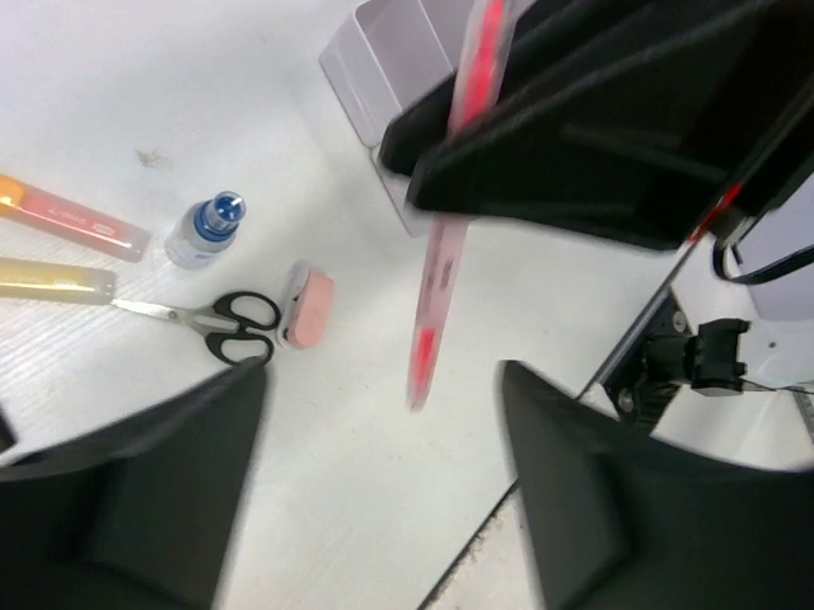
### Suppose a robot labels objects in order along a horizontal pass, and the pen at pixel (x=439, y=254) gets a later label than the blue-capped bottle at pixel (x=206, y=229). Did it start at the right or left?
Left

### If a crop box centered on the pen at pixel (x=439, y=254) were slid until it was centered on the blue-capped bottle at pixel (x=206, y=229), would it slide left or right?
Left

### If depth keying removed only the more distant of the blue-capped bottle at pixel (x=206, y=229) and the pen at pixel (x=439, y=254), would the pen at pixel (x=439, y=254) disappear from the picture?
No

